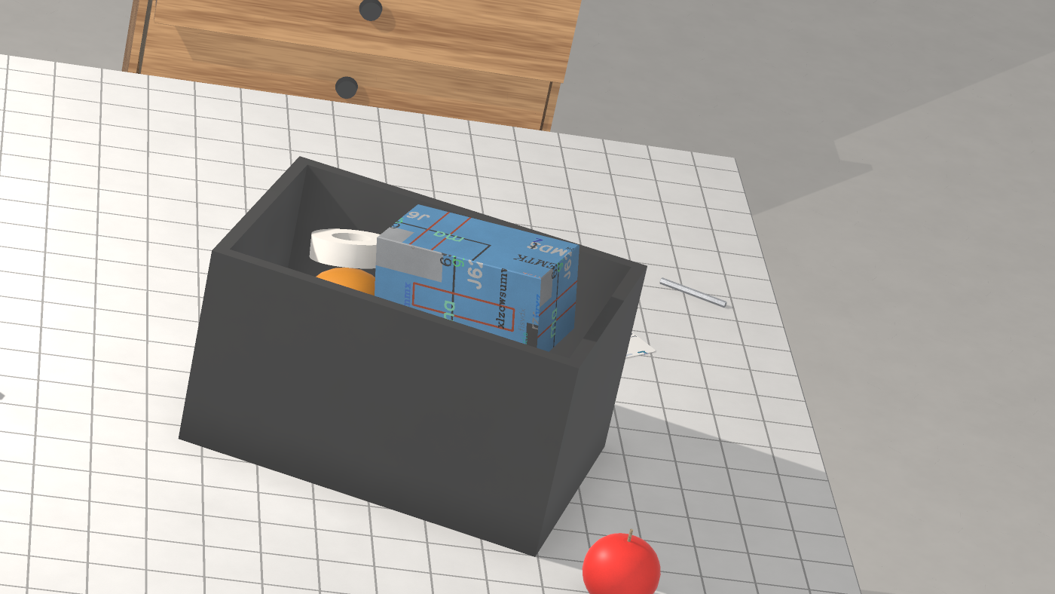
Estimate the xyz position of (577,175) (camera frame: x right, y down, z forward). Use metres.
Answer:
(0.047, -0.114, 3.643)

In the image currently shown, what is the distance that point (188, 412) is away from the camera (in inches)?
120.66

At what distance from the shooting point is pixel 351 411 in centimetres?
302.1

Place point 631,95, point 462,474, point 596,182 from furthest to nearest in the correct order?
1. point 631,95
2. point 596,182
3. point 462,474

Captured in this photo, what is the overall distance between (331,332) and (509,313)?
0.451 feet

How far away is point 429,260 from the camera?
301.3 cm

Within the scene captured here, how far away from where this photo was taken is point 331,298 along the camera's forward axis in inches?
117.56

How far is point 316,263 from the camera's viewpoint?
3.20 m

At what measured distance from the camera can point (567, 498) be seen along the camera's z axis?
10.140 feet

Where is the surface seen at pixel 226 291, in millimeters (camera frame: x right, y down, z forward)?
(-232, -4, 3011)

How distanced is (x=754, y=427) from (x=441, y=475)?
0.37 meters

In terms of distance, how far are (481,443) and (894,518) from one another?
1634 mm

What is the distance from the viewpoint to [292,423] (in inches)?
119.73

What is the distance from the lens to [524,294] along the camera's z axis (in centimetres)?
298.7

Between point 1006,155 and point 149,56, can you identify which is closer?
point 149,56

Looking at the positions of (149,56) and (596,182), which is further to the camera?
(149,56)

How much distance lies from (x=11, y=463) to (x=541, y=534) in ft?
1.35

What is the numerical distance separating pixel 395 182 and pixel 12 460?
66.1cm

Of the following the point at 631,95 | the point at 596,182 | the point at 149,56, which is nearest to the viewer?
the point at 596,182

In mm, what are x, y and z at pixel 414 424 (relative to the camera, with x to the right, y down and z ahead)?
(-87, 99, 3009)

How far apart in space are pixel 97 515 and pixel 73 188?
1.767ft

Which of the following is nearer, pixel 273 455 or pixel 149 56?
pixel 273 455

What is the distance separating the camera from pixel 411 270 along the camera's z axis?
302.5 centimetres
